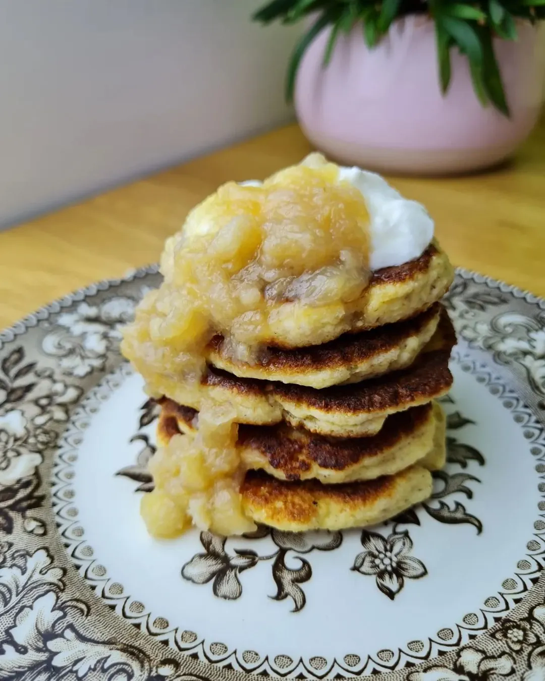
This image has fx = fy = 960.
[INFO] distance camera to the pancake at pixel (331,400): 0.252 meters.
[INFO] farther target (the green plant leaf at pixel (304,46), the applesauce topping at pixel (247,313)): The green plant leaf.
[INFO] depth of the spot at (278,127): 0.574 meters.
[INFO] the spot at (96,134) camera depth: 0.452 meters.
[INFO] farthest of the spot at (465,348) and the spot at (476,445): The spot at (465,348).
